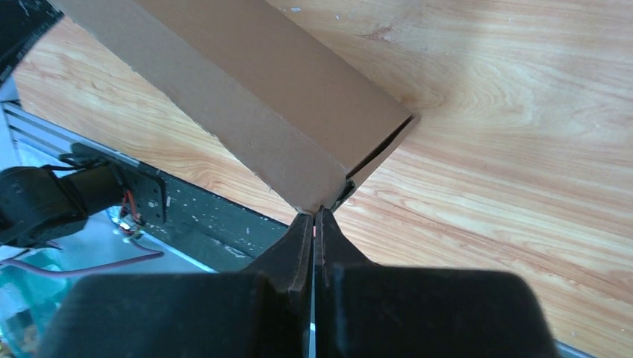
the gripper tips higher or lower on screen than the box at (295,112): lower
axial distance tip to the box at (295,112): 5 cm
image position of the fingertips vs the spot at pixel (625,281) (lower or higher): higher
